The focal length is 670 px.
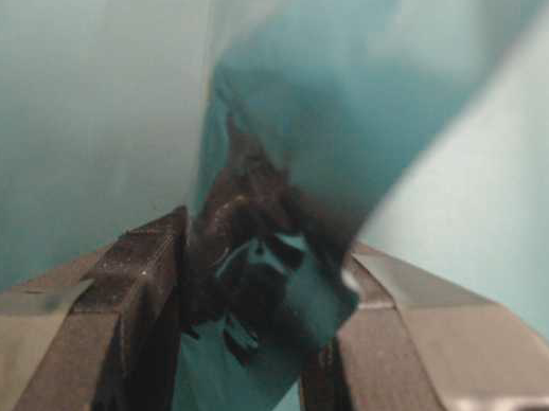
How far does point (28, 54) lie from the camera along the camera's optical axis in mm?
154

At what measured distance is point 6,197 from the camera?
13.8 cm

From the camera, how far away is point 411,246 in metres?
0.148

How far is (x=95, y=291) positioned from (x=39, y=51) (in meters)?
0.088

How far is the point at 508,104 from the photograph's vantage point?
168 millimetres

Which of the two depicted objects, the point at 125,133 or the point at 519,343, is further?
the point at 125,133

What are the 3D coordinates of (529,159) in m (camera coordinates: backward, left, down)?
(-0.162, -0.061, -0.011)

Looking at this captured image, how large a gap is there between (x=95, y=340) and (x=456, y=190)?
0.338 ft

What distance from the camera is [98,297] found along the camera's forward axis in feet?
0.279

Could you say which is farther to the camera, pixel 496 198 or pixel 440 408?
pixel 496 198

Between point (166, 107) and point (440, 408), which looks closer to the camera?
point (440, 408)

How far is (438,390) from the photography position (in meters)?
0.067

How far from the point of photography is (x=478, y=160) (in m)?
0.160

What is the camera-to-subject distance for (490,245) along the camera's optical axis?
5.95 inches

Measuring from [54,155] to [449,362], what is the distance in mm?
102

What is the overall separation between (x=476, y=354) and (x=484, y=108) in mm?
106

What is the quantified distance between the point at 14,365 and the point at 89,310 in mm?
12

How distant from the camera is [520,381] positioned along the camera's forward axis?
0.068m

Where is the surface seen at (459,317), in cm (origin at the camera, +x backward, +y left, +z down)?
(-7.9, -2.1, 1.3)

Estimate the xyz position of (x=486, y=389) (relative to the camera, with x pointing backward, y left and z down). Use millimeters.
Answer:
(-68, -21, 18)
